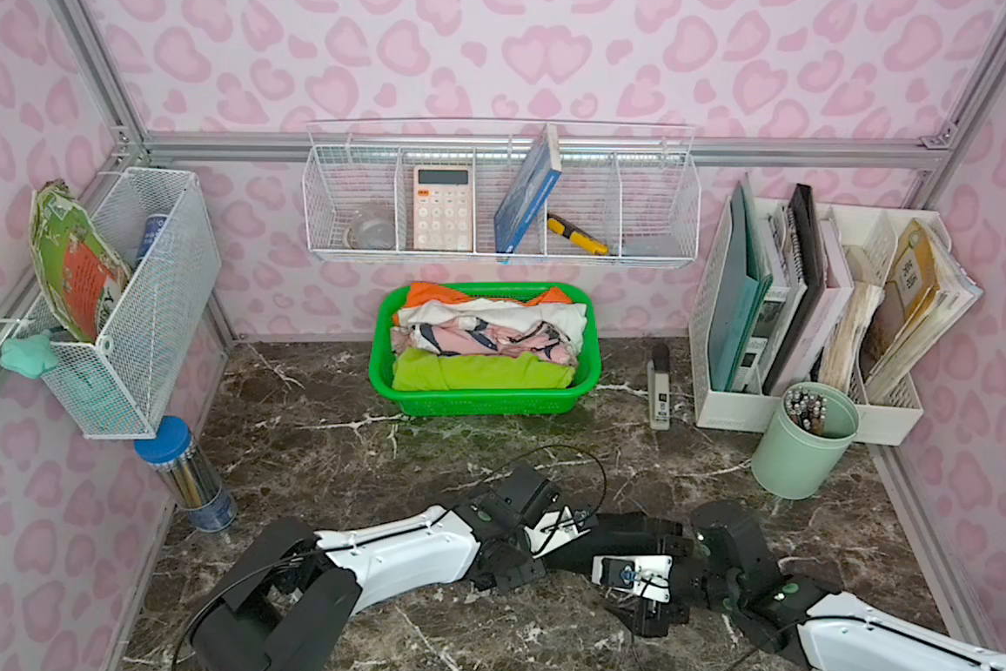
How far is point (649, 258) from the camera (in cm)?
98.8
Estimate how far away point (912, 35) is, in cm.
87.2
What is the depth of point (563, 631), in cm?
88.0
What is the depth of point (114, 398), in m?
0.764
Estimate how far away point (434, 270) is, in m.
1.167
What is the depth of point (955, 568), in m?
0.980
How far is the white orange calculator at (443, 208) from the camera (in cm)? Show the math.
Real size ~ 12.9 cm
Edge pixels: (443, 164), (443, 251)
Size in the image = 251 - 164 = 87 px
Focal length ~ 650 px
Depth = focal length * real size / size in the image = 650 * 12.9 / 87 = 96.4 cm
